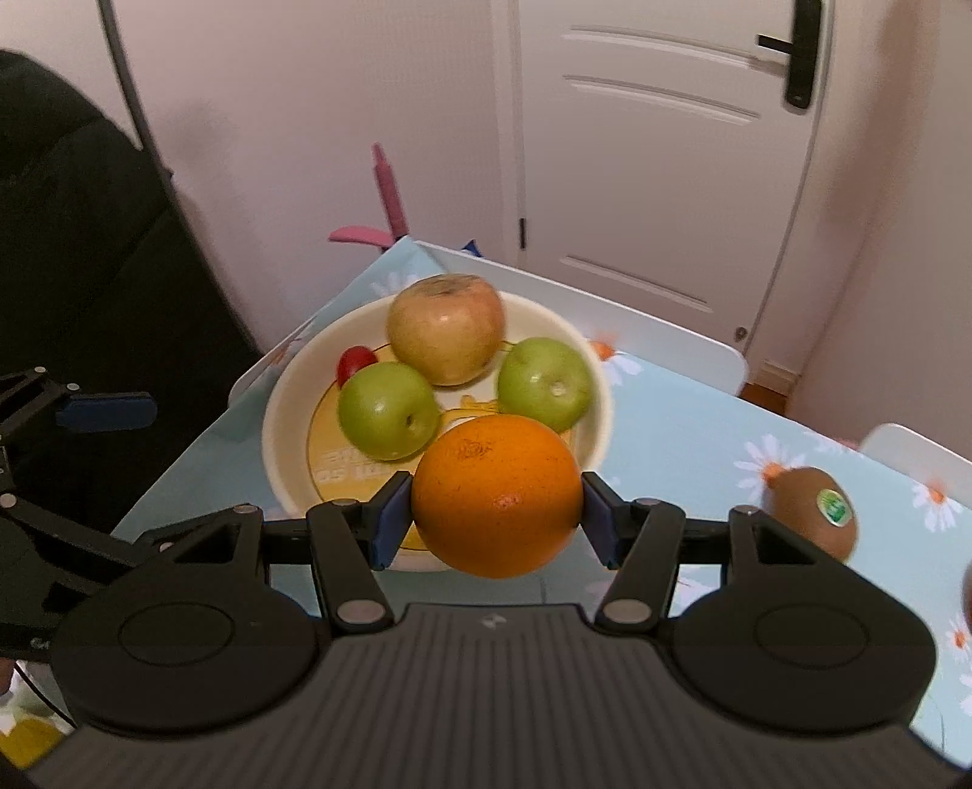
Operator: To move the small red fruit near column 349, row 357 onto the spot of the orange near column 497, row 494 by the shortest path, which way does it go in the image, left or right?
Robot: right
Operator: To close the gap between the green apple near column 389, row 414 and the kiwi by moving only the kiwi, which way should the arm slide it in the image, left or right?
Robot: left
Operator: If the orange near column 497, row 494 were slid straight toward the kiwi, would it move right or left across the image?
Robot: right
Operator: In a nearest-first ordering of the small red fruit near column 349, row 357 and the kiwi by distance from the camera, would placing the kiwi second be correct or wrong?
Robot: wrong
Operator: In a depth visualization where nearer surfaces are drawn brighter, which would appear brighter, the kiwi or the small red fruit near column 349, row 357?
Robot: the kiwi
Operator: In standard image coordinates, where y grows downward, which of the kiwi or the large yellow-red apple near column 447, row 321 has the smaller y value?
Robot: the large yellow-red apple
